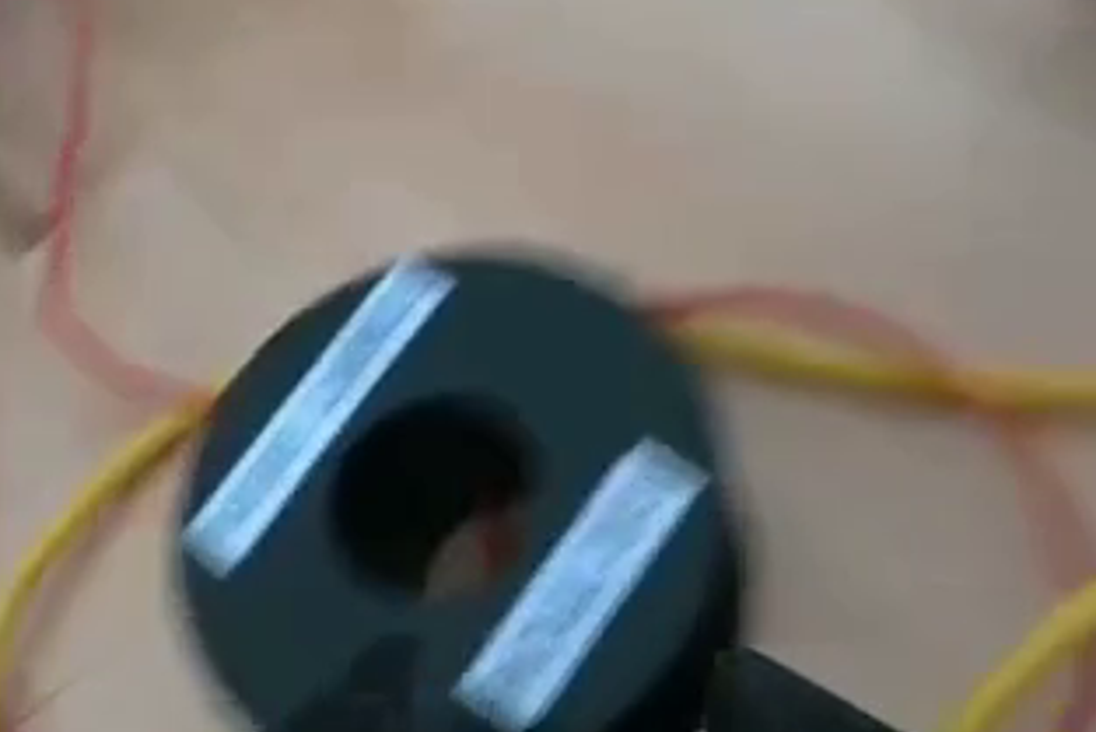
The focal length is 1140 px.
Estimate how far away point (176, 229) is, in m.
0.21
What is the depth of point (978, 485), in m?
0.15
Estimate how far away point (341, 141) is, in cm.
20.5
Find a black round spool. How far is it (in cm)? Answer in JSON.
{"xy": [526, 408], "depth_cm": 13.1}
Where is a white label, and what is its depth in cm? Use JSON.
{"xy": [239, 509], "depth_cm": 13.7}
